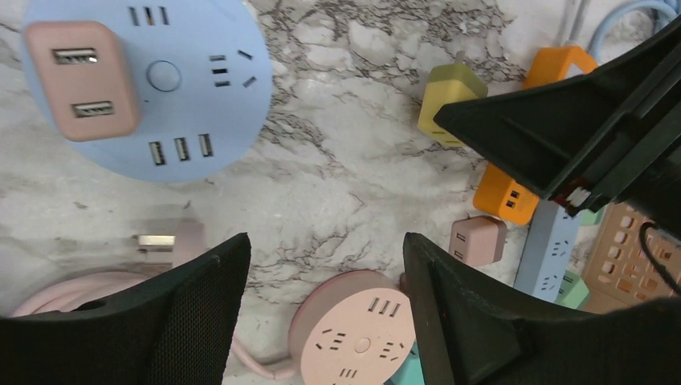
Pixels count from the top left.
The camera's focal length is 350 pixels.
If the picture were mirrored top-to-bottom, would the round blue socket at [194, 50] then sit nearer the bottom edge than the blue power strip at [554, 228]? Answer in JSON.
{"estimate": "yes"}

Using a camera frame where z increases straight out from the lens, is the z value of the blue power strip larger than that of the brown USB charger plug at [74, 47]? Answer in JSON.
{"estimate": "yes"}

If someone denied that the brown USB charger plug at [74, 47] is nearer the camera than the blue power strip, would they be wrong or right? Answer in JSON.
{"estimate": "wrong"}

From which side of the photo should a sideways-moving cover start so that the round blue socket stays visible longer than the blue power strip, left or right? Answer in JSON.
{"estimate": "right"}

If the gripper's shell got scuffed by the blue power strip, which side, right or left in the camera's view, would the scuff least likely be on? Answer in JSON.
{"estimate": "left"}

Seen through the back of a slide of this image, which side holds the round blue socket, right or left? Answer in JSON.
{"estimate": "right"}

